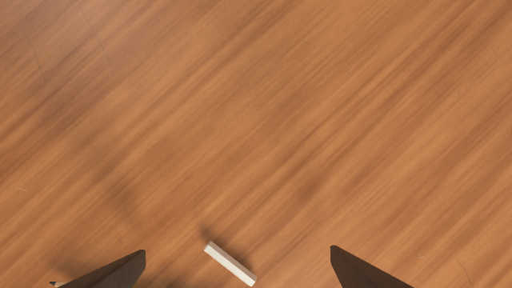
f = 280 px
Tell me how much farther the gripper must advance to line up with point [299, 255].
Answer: Point [299, 255]: 1.0 centimeters.
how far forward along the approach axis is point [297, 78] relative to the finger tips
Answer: Roughly 1.3 centimeters.
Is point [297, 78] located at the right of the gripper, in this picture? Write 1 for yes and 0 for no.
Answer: 1
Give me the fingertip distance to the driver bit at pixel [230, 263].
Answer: The driver bit at pixel [230, 263] is 0.8 centimeters away.
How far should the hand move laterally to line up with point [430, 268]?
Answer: Roughly 10.3 centimeters right for point [430, 268].
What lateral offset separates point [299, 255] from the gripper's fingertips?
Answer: Just about 3.2 centimeters right.
